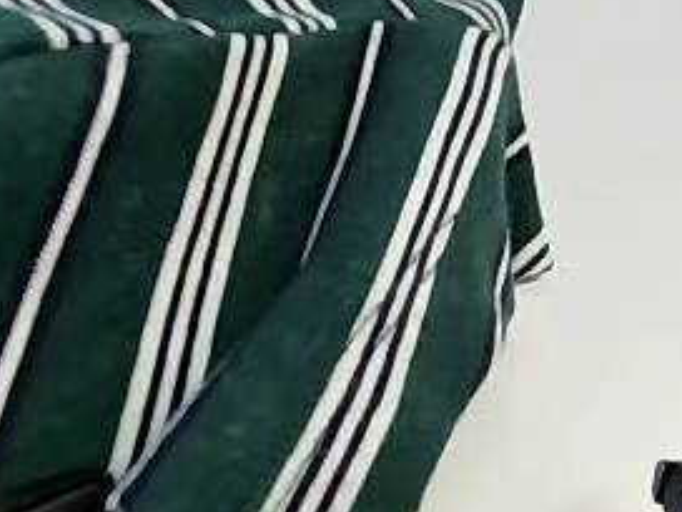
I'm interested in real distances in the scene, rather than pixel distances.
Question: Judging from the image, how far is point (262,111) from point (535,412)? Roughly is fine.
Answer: About 7 centimetres.

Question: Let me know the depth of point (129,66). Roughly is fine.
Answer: About 11 centimetres.

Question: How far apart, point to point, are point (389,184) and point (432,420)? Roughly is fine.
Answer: About 4 centimetres.

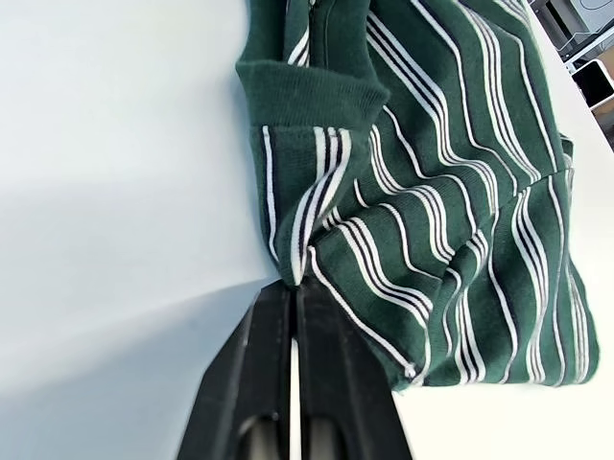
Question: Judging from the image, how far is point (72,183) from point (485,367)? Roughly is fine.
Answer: About 17 centimetres.

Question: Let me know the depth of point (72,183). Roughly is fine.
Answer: About 8 centimetres.

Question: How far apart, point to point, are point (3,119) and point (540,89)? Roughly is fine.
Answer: About 23 centimetres.

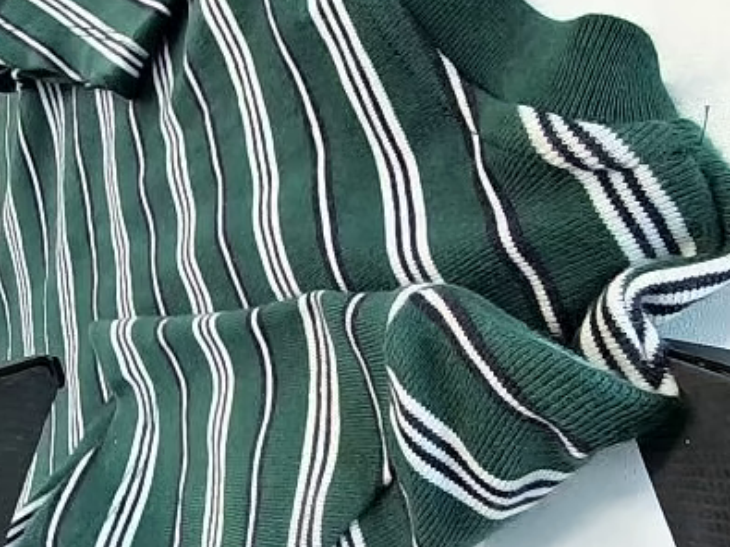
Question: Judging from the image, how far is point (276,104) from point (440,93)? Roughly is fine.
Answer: About 5 centimetres.

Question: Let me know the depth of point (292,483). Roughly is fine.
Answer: About 13 centimetres.

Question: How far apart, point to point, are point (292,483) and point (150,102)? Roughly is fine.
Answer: About 15 centimetres.

